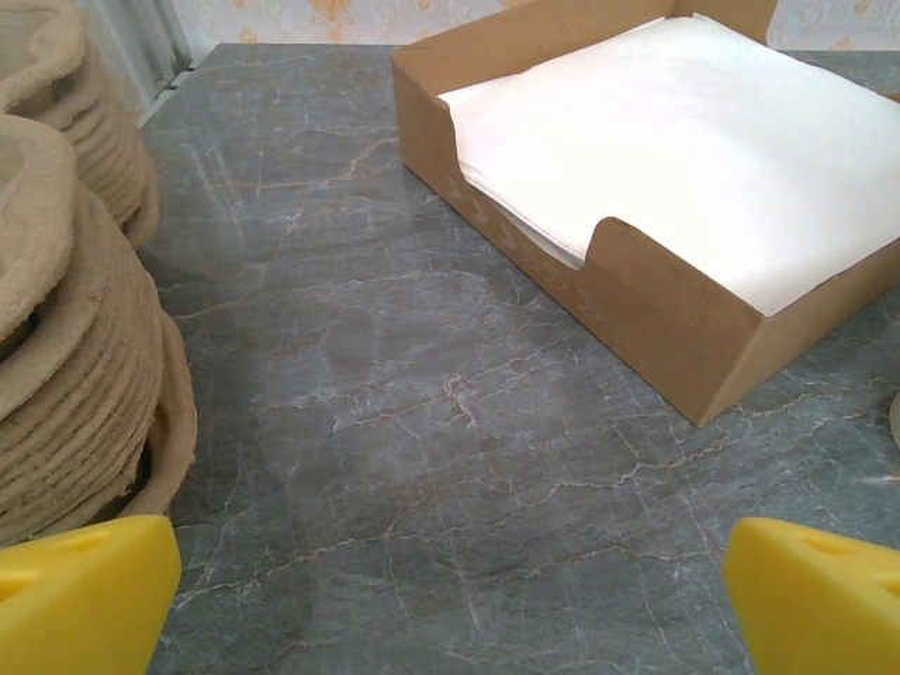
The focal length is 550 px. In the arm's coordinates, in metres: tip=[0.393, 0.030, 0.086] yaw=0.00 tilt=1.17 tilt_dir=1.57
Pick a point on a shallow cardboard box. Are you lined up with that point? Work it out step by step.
Shallow cardboard box: at (661, 310)
Where the gripper would land if it went straight down: (457, 647)
Gap right in the picture ≈ 0.069 m
Gap up in the picture ≈ 0.089 m
Picture right, in the arm's axes = (cos(yaw), sin(yaw)) = (cos(0.00), sin(0.00)) = (1.000, 0.000)
Picture up, in the arm's axes = (-sin(yaw), cos(yaw)) = (0.000, 1.000)
Move = gap right × picture right + gap up × picture up = 0.069 × (1.000, 0.000) + 0.089 × (0.000, 1.000) = (0.069, 0.089) m
Target = tip + move = (0.393, 0.030) + (0.069, 0.089) = (0.462, 0.119) m
Length of the move = √(0.069² + 0.089²) = 0.113 m
Lined up (within 0.02 m)? 0.113 ≥ 0.02, so no
